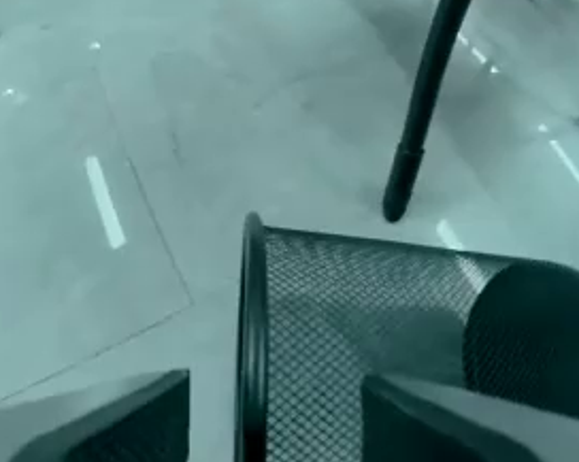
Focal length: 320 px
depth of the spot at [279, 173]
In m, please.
Its depth is about 0.390 m.
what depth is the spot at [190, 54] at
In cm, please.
The camera is 44.7 cm from the spot at [190, 54].
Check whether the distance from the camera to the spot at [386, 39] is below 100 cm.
yes
